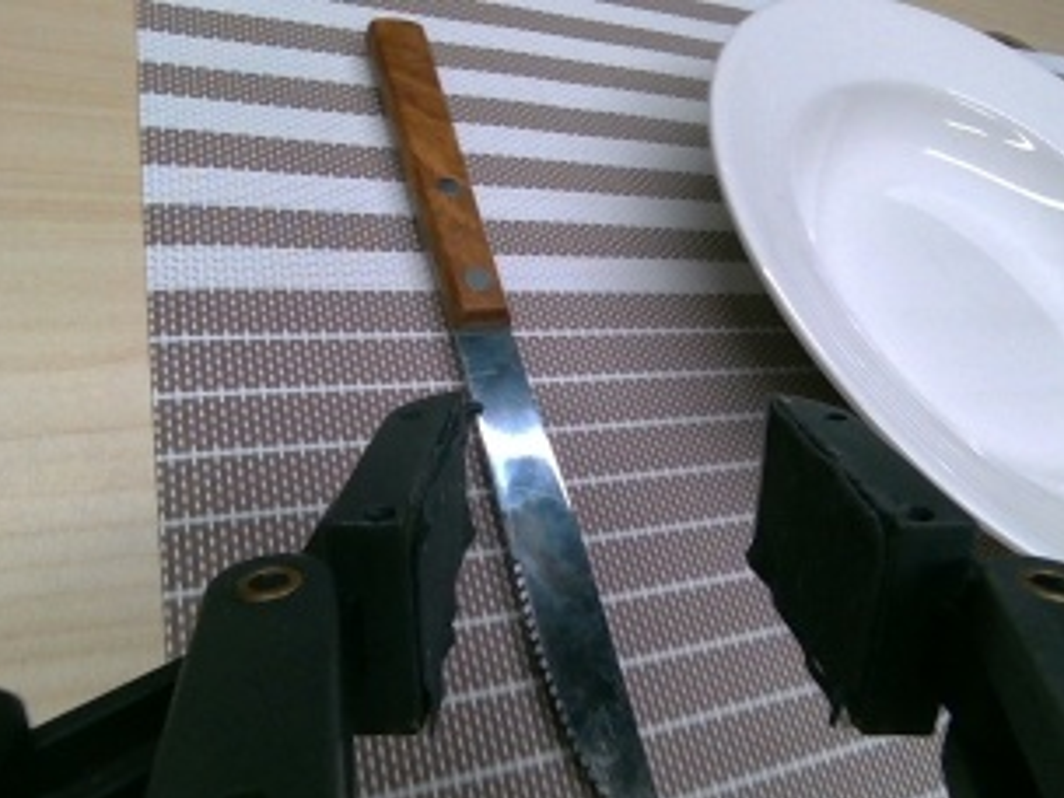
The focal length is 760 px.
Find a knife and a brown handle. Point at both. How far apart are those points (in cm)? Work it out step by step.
Knife: at (561, 607), depth ≈ 14.4 cm
Brown handle: at (474, 295), depth ≈ 16.7 cm
Gap across the image ≈ 6.5 cm
Depth gap = 16.7 - 14.4 = 2.3 cm
Straight-line distance = √(gap across the image² + depth gap²) = √(6.5² + 2.3²) = 6.9 cm
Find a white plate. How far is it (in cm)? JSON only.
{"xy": [1041, 313], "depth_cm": 23.8}
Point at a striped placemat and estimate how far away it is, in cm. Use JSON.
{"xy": [299, 327], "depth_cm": 15.9}
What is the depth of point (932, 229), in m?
0.24
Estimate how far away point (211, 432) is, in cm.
14.2
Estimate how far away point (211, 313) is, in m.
0.15
